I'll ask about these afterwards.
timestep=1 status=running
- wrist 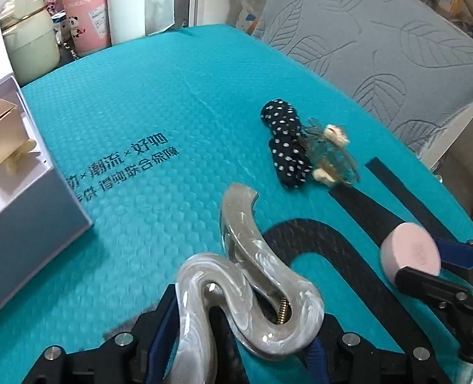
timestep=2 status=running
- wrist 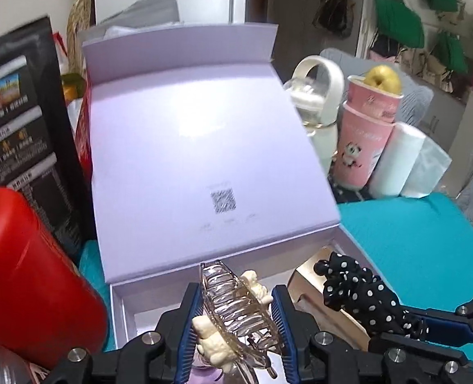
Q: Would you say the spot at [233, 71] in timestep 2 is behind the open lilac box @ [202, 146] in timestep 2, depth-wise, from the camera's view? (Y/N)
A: Y
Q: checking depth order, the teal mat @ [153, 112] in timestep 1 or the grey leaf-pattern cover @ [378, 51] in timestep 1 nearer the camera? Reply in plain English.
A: The teal mat is closer to the camera.
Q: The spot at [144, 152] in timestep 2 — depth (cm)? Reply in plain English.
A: The spot at [144, 152] in timestep 2 sits about 21.7 cm away.
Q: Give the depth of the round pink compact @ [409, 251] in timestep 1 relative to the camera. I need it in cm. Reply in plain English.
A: Somewhere near 13.9 cm.
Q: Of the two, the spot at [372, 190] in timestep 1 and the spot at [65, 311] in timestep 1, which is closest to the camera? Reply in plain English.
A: The spot at [65, 311] in timestep 1.
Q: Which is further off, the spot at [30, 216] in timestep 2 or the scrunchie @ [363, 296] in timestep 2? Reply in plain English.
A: The spot at [30, 216] in timestep 2.
